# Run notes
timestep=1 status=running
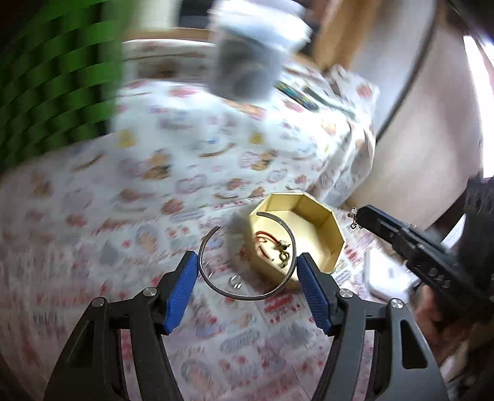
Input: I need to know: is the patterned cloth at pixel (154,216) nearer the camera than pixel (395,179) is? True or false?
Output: true
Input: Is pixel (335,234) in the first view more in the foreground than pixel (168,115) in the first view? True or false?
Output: false
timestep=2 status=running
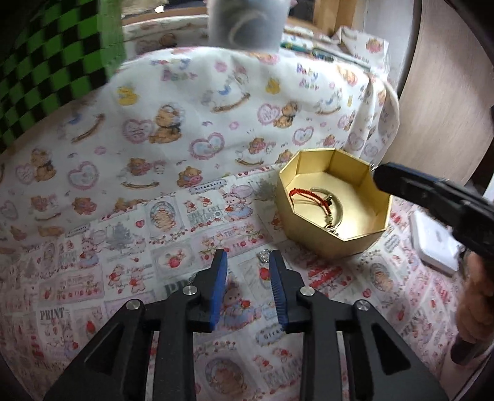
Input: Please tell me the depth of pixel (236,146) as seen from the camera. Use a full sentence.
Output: The estimated depth of pixel (236,146) from the camera is 20.0 centimetres.
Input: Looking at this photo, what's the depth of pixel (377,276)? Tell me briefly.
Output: Pixel (377,276) has a depth from the camera of 15.3 centimetres.
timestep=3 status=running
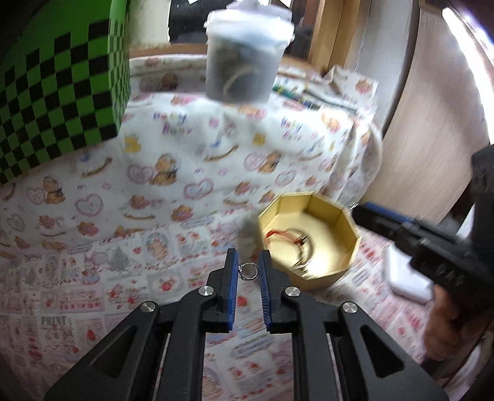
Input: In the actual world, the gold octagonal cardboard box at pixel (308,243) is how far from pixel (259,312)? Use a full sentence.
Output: The Euclidean distance from the gold octagonal cardboard box at pixel (308,243) to pixel (259,312) measures 11.2 centimetres.
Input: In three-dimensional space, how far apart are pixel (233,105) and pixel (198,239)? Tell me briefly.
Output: Going straight from pixel (233,105) to pixel (198,239) covers 15.9 centimetres.
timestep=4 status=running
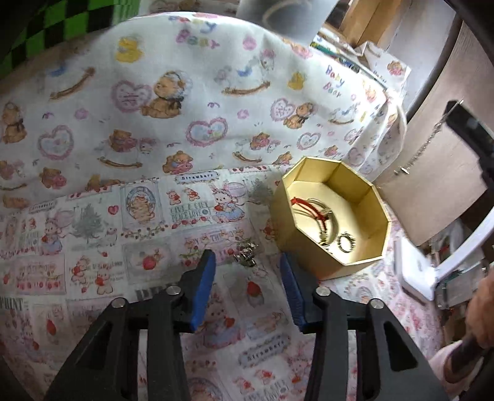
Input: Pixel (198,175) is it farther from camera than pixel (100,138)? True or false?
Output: true
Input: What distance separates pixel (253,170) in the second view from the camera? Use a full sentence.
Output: The image puts pixel (253,170) in the second view at a depth of 23.7 centimetres.
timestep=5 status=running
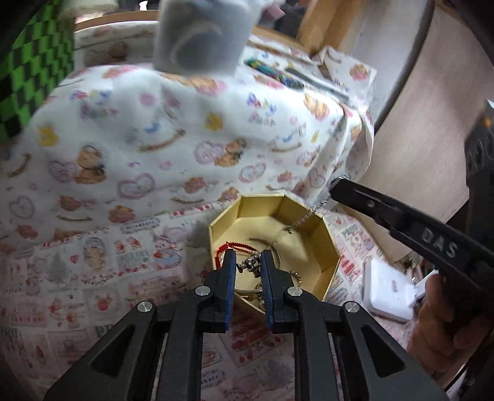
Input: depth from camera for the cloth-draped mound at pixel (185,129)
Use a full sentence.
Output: The camera is separated from the cloth-draped mound at pixel (185,129) by 13.5 centimetres.
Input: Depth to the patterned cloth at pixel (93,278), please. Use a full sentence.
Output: From the lens, the patterned cloth at pixel (93,278) is about 12.9 centimetres away.
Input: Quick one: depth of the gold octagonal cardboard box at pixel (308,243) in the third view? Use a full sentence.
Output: The scene depth at the gold octagonal cardboard box at pixel (308,243) in the third view is 23.7 centimetres.
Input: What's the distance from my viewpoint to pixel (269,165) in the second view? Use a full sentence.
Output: The camera sees pixel (269,165) in the second view at a depth of 25.0 centimetres.
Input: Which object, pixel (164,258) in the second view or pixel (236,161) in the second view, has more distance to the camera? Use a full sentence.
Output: Between pixel (164,258) in the second view and pixel (236,161) in the second view, the greater distance from the camera belongs to pixel (236,161) in the second view.
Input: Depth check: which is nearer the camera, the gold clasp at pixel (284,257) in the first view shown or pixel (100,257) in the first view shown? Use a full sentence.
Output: In the depth comparison of the gold clasp at pixel (284,257) in the first view shown and pixel (100,257) in the first view shown, the closer one is pixel (100,257) in the first view shown.
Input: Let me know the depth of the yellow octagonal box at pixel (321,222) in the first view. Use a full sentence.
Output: The camera is separated from the yellow octagonal box at pixel (321,222) in the first view by 26.4 centimetres.
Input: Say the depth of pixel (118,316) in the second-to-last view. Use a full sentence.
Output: The z-distance from the camera to pixel (118,316) in the second-to-last view is 5.4 centimetres.
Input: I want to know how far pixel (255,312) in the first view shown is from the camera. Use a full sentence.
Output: The distance between the lens and pixel (255,312) in the first view shown is 18.6 centimetres.
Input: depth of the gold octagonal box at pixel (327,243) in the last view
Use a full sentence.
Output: The estimated depth of the gold octagonal box at pixel (327,243) in the last view from the camera is 18.1 centimetres.
